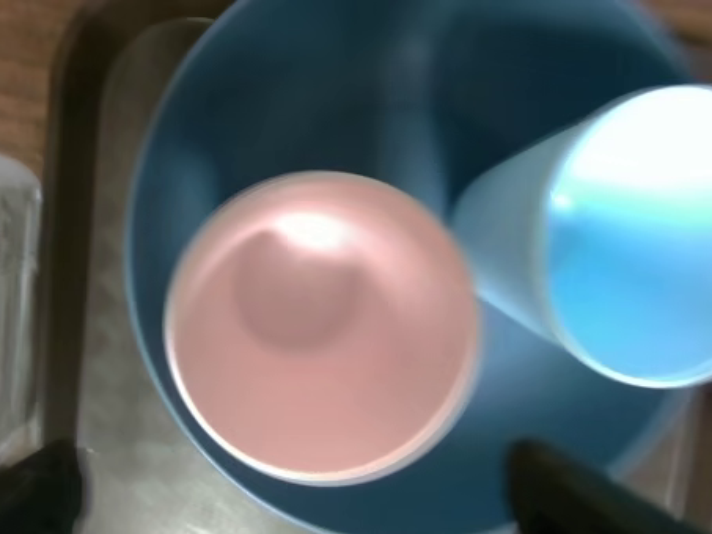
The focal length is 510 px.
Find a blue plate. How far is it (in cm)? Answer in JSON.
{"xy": [393, 91], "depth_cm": 20.3}
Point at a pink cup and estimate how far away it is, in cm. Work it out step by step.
Pixel: (285, 360)
Opposite edges: (165, 329), (478, 329)
Size in pixels = 478 - 165 = 313 px
Real size ≈ 7.5 cm
Distance = focal length × real size / size in pixels = 510 × 7.5 / 313 = 12.2 cm
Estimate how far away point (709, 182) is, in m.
0.143
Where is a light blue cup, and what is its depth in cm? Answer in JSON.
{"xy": [624, 225], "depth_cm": 17.1}
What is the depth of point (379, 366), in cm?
13.6
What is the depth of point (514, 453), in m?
0.092
